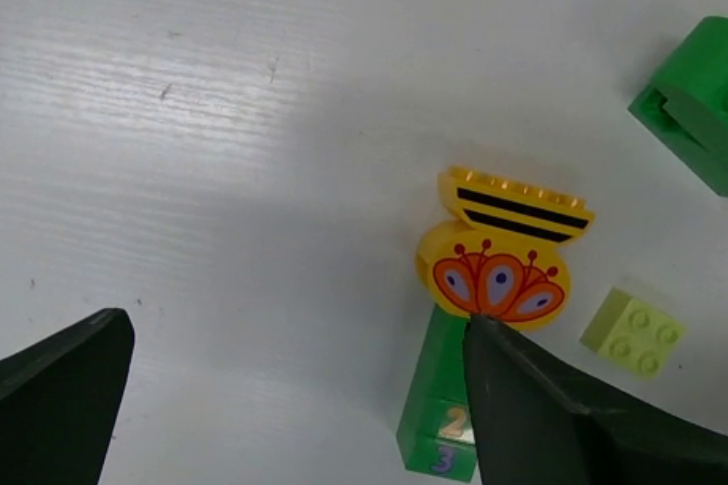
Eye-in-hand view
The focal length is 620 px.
Question: Nudging the dark green lego at column 725, row 101 sideways with fingers on its left side in the camera's view: away from the gripper or toward the gripper?
Answer: Away from the gripper

Question: With y growing downward, would a filter keeping objects whose y is greater than the y of the dark green lego at column 725, row 101 keep the long green numbered lego at column 433, row 433?
Answer: Yes

Question: To centre the dark green lego at column 725, row 101 in a zoomed-in view, which direction should the view window pan, right or left?
Answer: Right

